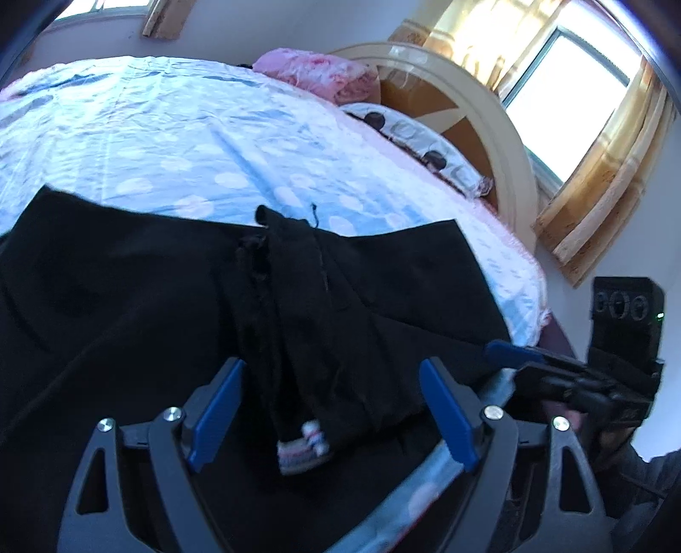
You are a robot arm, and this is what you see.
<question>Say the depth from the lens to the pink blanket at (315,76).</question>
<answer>87.7 centimetres</answer>
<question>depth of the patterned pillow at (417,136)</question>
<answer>77.6 centimetres</answer>
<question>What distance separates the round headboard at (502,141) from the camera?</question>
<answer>83.0 centimetres</answer>
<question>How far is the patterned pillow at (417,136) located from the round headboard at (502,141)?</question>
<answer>46.9 centimetres</answer>
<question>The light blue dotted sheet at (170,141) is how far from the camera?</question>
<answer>21.1 centimetres</answer>
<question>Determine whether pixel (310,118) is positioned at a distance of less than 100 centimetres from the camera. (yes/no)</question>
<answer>yes</answer>
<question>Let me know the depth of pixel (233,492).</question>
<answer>8.1 centimetres</answer>
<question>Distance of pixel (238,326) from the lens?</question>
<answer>12.1 centimetres</answer>
